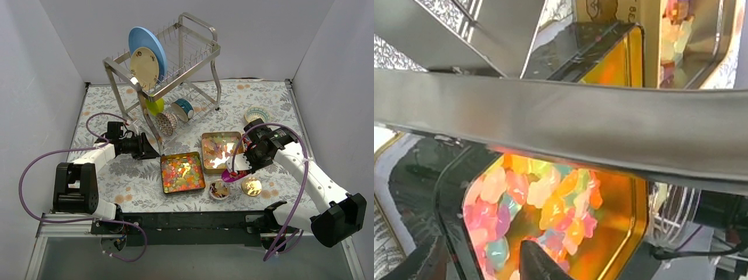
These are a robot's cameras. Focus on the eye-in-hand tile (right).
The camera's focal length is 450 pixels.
Query: Which is the closer of the two, the metal dish rack near <609, 127> or the gold tin near <620, 224>?
Result: the metal dish rack
Query: Which is closer: the point at <591, 216>, the point at <640, 123>?
Result: the point at <640, 123>
Query: Estimate how far from the lens the point at <587, 107> is. (Unit: millimetres) A rough figure will do.
Result: Its depth is about 111 millimeters.
Query: From the camera's point of view, is the point at <593, 87> or the point at <671, 220> farther away?
Result: The farther one is the point at <671, 220>.
Query: Measure how far the gold tin near <620, 224> and the point at <593, 87> are from each other. (Unit: millimetres) A rough figure will do.
Result: Roughly 265 millimeters in a straight line.
Query: Estimate how far from the lens the point at <570, 141> is. (Unit: millimetres) A rough figure will do.
Result: Looks like 111 millimeters.
Query: Find the real distance, not the image one, between the point at <671, 220> and the metal dish rack near <609, 127>. (Unit: millimetres) A rough figure will do.
Result: Around 325 millimeters, point to point.
Query: How far apart, point to point, are the point at <591, 216> and the point at <570, 141> in millimetres? A rough figure will do.
Result: roughly 245 millimeters
